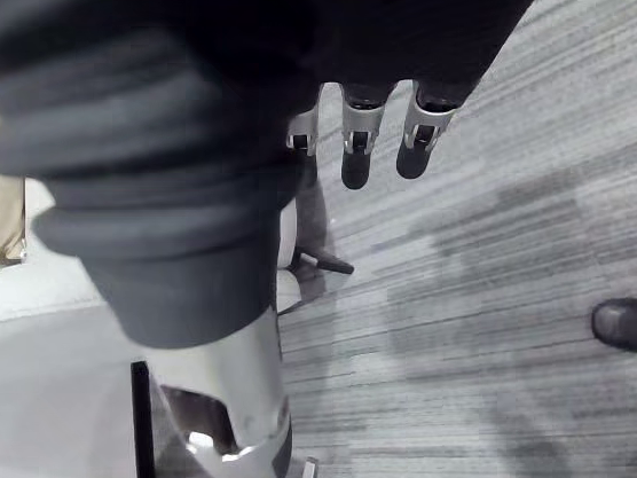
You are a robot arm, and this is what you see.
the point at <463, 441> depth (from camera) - 54.5 cm.
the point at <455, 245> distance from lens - 58.4 cm.
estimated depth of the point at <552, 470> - 48.2 cm.
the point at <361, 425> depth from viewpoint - 64.2 cm.
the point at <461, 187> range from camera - 58.8 cm.
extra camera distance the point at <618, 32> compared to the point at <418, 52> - 42.2 cm.
